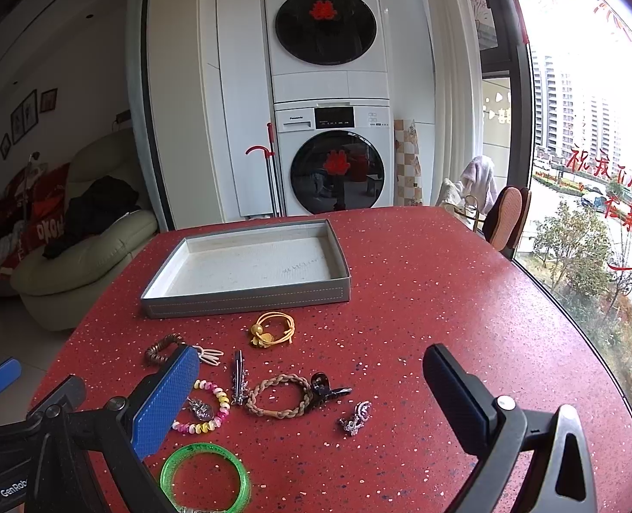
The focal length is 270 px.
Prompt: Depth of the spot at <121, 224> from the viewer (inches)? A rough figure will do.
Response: Roughly 37 in.

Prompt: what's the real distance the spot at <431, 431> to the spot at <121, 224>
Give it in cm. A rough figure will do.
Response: Estimated: 126 cm.

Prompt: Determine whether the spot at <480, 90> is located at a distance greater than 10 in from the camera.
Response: yes

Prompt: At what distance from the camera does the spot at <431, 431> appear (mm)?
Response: 172 mm from the camera.

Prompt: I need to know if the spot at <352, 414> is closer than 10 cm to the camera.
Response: no

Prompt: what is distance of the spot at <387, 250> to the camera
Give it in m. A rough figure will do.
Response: Somewhere near 0.45 m.

